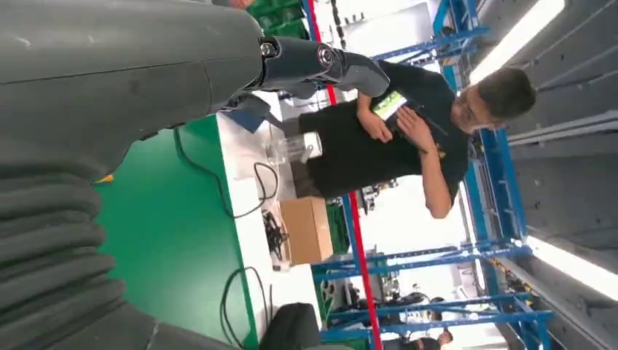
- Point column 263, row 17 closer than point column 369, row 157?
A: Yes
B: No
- B
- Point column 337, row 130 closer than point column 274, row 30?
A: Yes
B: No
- A
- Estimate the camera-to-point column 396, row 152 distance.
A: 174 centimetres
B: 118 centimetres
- B
